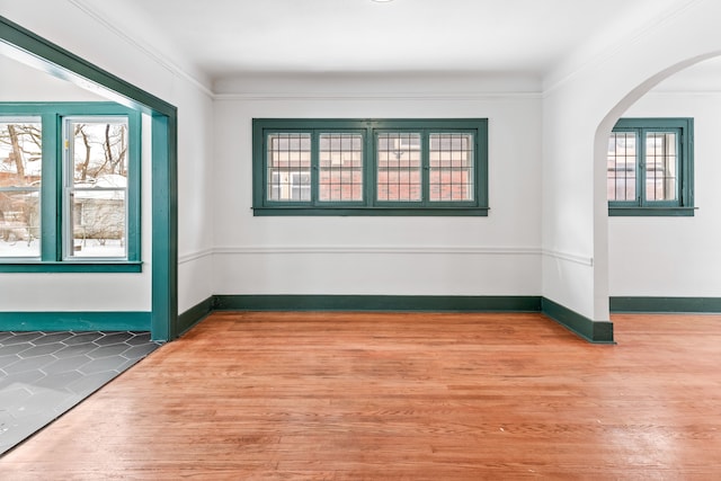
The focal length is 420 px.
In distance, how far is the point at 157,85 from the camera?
384cm

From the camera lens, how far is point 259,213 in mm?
5309

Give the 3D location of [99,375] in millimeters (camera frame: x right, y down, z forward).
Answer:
(-1983, 1028, 3197)

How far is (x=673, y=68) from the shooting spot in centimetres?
313

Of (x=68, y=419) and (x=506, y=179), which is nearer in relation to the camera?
(x=68, y=419)

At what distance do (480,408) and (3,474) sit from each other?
8.33ft

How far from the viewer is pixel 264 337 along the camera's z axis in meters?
4.24

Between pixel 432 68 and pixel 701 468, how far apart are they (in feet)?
13.7

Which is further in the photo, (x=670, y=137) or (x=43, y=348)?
(x=670, y=137)

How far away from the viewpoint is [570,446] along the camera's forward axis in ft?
7.29

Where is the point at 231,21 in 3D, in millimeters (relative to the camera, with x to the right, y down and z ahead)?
(-1099, -1862, 3582)

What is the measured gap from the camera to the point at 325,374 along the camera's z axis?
128 inches

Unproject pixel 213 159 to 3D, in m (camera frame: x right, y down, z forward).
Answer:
(-1.85, -1.02, 5.29)

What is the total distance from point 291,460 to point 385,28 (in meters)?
3.45

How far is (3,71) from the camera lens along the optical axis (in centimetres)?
425

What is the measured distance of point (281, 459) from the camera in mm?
2111

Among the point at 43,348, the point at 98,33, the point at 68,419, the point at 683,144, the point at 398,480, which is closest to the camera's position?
the point at 398,480

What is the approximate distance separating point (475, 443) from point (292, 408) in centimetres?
113

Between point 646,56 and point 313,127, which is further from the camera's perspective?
point 313,127

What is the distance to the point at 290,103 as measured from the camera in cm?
524

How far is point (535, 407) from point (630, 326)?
2.70 meters

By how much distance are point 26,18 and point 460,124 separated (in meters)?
4.23

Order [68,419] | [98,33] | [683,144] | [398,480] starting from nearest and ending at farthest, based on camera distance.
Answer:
[398,480] → [68,419] → [98,33] → [683,144]
